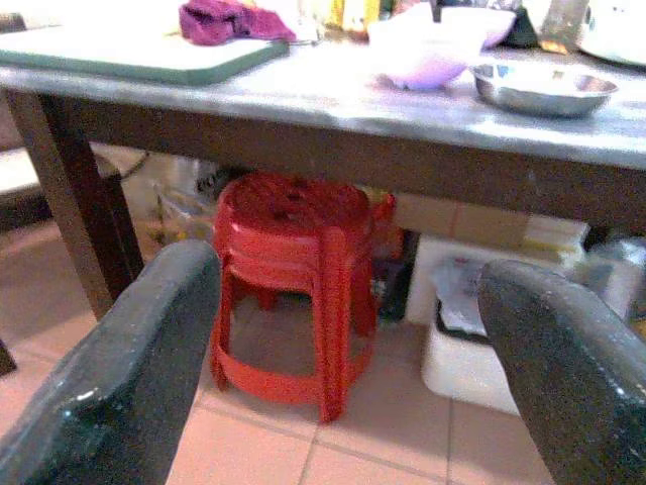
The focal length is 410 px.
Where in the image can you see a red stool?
(x=297, y=278)
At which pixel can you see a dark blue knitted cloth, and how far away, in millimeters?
I can't answer that: there isn't a dark blue knitted cloth in the photo.
